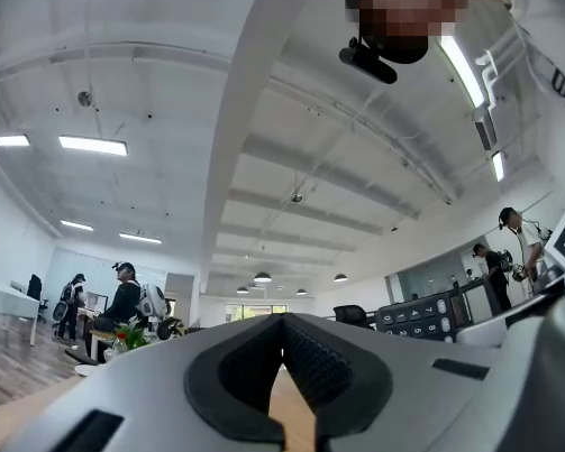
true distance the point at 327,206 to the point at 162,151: 4.18 m
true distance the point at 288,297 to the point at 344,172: 5.31 m
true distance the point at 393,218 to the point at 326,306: 4.39 m
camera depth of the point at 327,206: 4.70 m
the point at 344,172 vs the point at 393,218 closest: the point at 344,172
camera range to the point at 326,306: 6.56 m
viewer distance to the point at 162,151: 2.75 m
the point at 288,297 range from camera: 6.61 m
